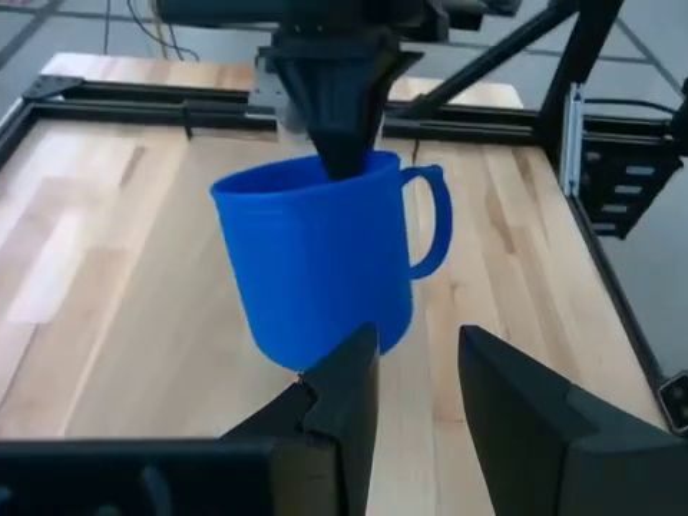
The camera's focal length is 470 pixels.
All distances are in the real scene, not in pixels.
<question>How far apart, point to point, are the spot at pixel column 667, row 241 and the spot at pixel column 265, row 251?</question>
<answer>201.6 centimetres</answer>
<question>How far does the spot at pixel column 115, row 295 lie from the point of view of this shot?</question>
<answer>48.7 centimetres</answer>
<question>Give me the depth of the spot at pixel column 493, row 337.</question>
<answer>9.3 centimetres</answer>
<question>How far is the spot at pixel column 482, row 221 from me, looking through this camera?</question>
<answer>59.4 centimetres</answer>
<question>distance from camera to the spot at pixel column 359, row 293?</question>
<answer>19.9 centimetres</answer>
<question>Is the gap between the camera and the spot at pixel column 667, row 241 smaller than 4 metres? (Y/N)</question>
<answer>Y</answer>
